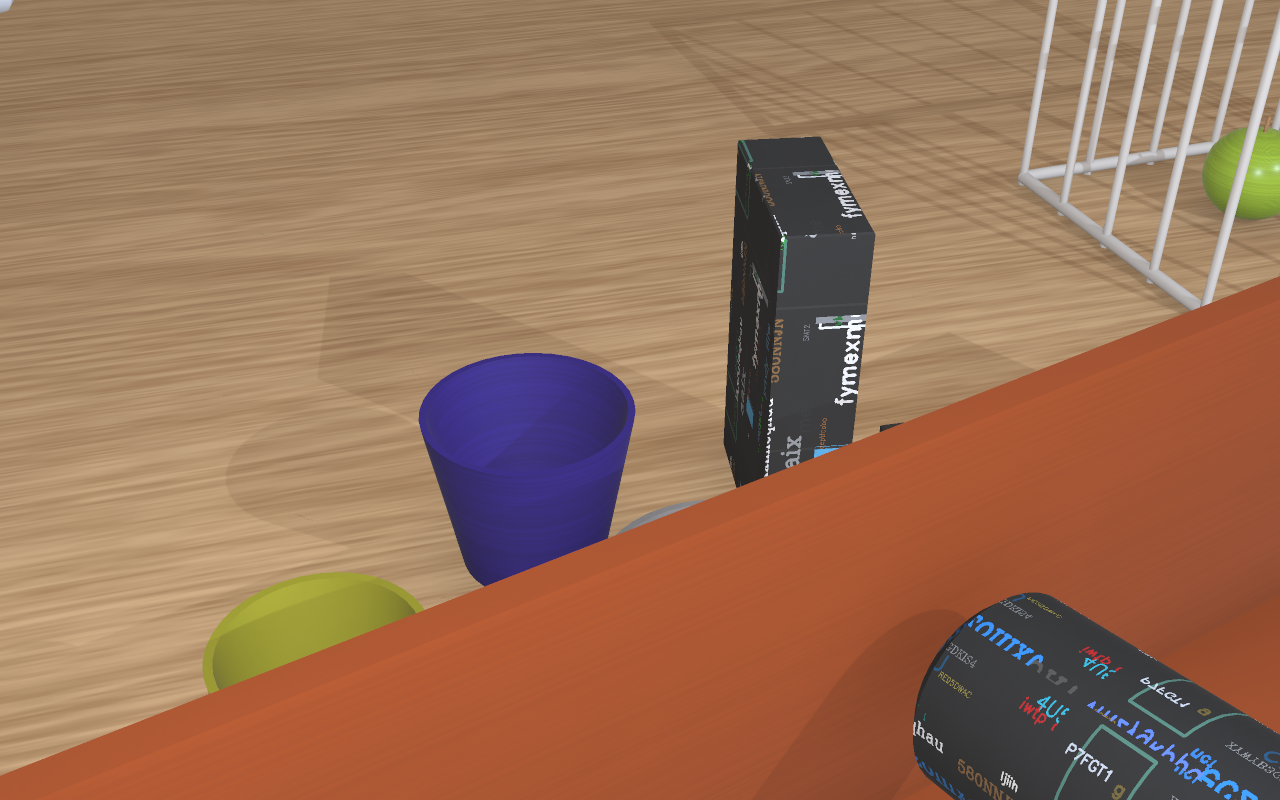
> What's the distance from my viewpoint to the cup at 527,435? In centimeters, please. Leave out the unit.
63.8
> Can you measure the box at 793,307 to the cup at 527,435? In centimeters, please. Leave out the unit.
15.2
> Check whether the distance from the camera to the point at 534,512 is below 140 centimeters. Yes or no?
Yes
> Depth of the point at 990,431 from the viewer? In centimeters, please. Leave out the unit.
42.6
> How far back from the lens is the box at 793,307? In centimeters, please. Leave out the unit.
54.9
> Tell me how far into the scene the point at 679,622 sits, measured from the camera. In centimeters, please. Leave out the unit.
39.0
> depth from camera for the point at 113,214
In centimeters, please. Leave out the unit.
90.4
